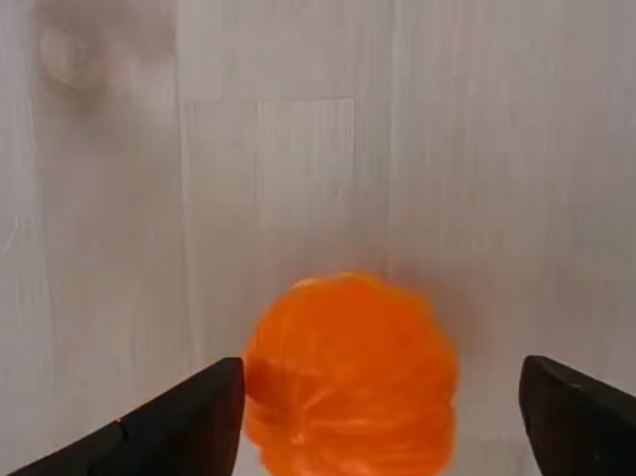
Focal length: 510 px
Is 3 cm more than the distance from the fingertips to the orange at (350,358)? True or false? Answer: True
